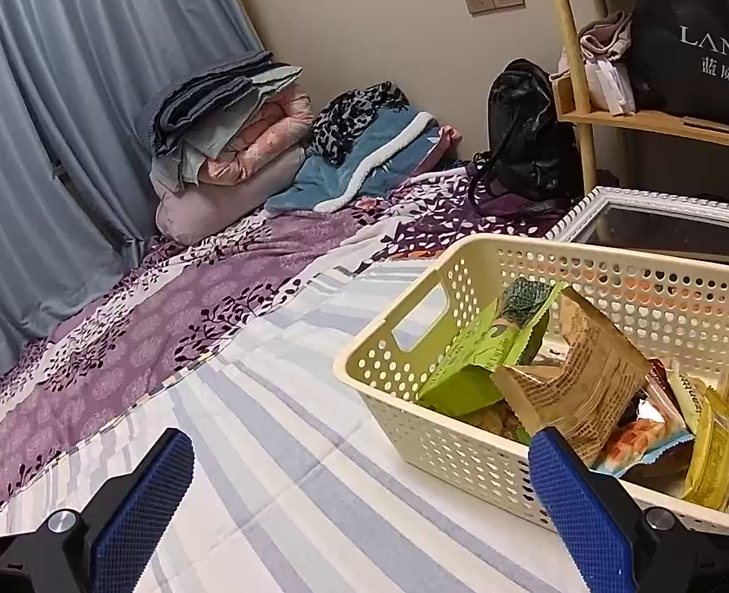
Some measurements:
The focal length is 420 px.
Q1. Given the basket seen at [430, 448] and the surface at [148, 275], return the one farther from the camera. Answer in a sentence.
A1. The farther one is the surface at [148, 275].

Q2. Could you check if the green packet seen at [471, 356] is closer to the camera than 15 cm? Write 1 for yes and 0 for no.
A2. 0

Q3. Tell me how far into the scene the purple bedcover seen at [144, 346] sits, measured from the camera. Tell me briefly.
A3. Close to 87.5 cm.

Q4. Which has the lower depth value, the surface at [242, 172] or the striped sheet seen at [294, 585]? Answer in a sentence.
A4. The striped sheet seen at [294, 585] is closest.

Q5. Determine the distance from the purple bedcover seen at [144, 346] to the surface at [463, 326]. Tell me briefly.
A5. 78.8 cm or so.

